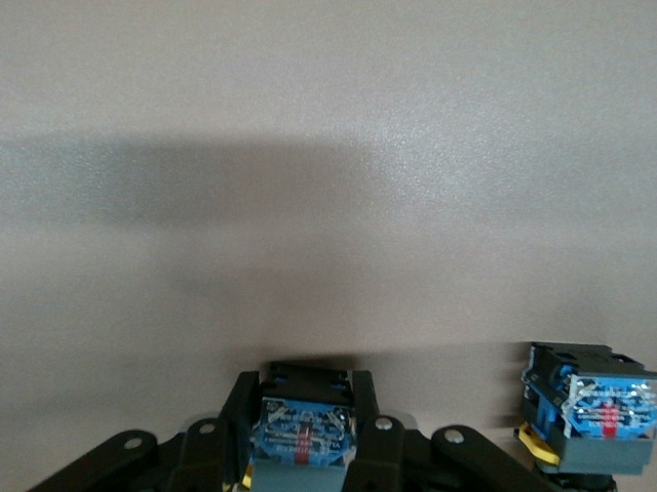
The extra depth of the point at <42, 449> over the point at <429, 59> is 1.0 in.
Looking through the camera, the point at <606, 447> is about 5.5 in away.
The distance from the camera to the point at <50, 75> is 5.5 in.
The point at <70, 190> appears at a camera distance of 5.8 in.
From the viewpoint of this photo, the point at <580, 181> is 6.0 in away.
The estimated distance from the point at <50, 75> to the point at <42, 449> is 6.0 in.
Looking through the camera, the point at <252, 353> is about 6.4 in away.
